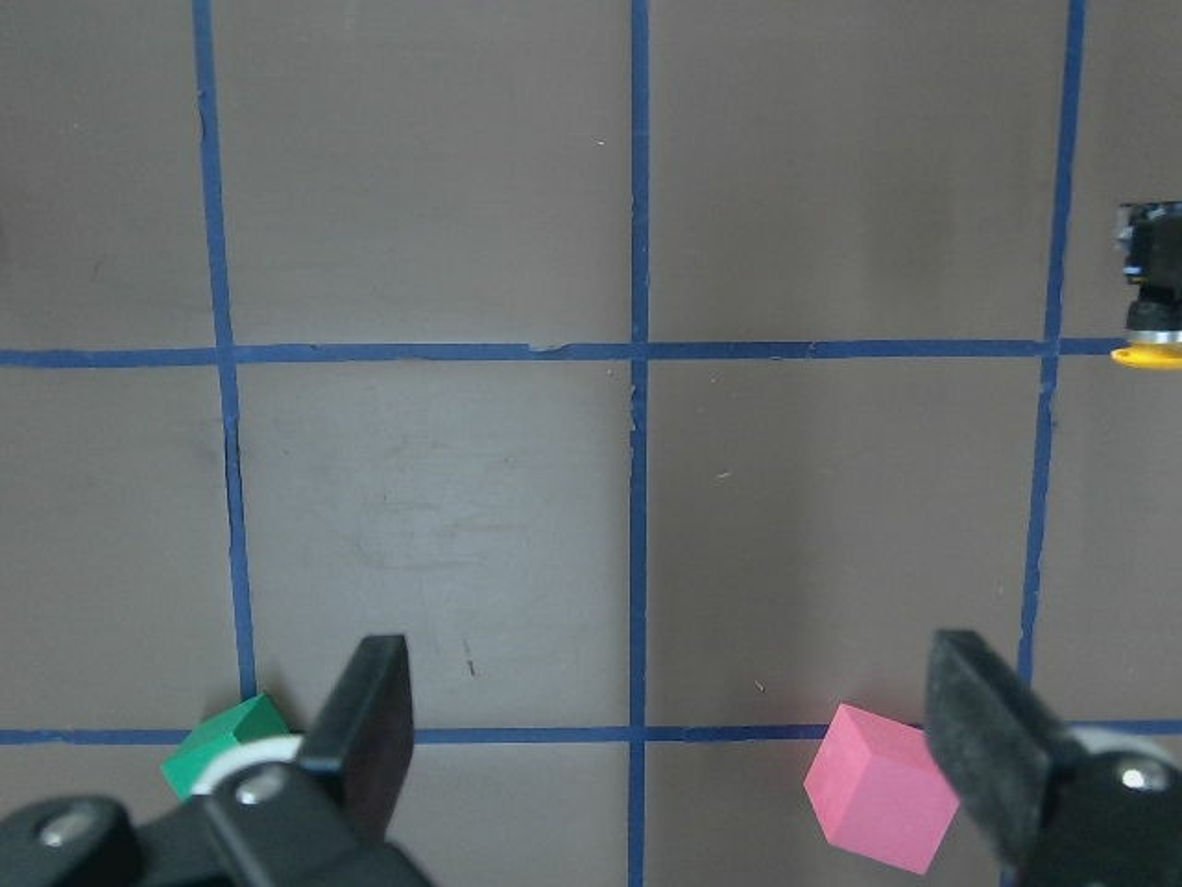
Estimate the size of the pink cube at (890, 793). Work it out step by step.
Real size ≈ 8.2 cm
Endpoints: (812, 762), (951, 817)
Size in pixels = √((951 - 812)² + (817 - 762)²) = 149 px
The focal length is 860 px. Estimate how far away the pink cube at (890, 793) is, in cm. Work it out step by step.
Distance = focal length × real size / size in pixels = 860 × 8.2 / 149 = 47.3 cm
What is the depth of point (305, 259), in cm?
48.8
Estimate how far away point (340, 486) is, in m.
0.509
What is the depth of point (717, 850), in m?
0.547
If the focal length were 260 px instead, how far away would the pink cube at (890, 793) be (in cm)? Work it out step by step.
Distance = focal length × real size / size in pixels = 260 × 8.2 / 149 = 14.3 cm
